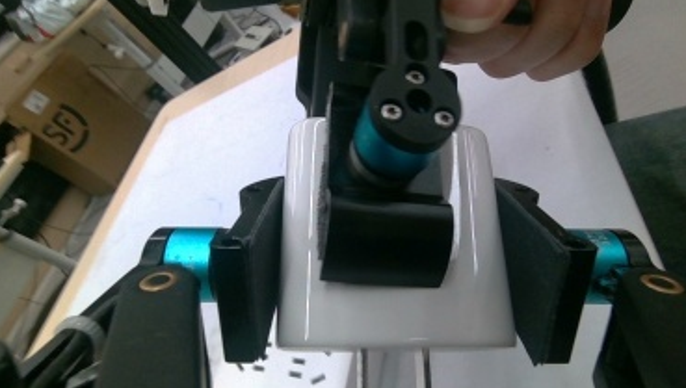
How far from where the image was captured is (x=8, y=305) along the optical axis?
1784mm

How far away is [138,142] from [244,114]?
7.810 ft

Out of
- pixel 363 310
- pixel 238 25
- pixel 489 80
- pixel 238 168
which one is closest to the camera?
pixel 363 310

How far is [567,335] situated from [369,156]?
52 mm

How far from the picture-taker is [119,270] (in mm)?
417

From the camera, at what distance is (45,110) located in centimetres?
214.3

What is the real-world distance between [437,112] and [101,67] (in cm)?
285.8

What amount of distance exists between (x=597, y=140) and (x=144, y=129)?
2.78 metres

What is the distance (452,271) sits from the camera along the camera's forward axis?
0.09m

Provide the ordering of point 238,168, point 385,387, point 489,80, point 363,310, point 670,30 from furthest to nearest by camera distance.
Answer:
1. point 670,30
2. point 238,168
3. point 489,80
4. point 385,387
5. point 363,310

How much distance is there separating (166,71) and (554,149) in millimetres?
2162

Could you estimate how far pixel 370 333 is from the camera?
0.260 ft

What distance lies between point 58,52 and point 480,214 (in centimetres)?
275.7

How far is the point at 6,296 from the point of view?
5.854 ft

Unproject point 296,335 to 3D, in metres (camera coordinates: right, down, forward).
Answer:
(-0.009, 0.028, 0.078)

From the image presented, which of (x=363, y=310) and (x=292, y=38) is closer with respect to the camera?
(x=363, y=310)

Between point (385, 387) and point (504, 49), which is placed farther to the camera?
point (385, 387)

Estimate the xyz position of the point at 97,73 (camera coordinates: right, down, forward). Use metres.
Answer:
(-1.448, -0.712, 2.402)

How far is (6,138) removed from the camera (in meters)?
2.06

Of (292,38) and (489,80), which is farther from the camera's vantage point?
(292,38)

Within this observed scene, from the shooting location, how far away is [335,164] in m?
0.10

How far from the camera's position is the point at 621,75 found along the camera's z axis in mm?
1002

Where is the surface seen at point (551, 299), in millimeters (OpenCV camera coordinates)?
(38, 19, 72)
